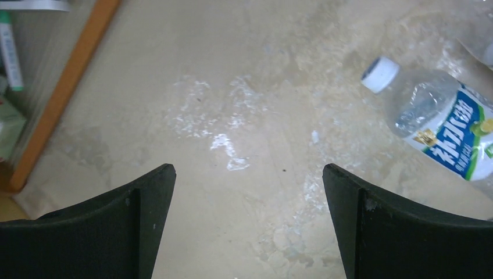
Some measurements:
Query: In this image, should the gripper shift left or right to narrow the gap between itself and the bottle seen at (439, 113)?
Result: Right
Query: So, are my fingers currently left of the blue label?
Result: Yes
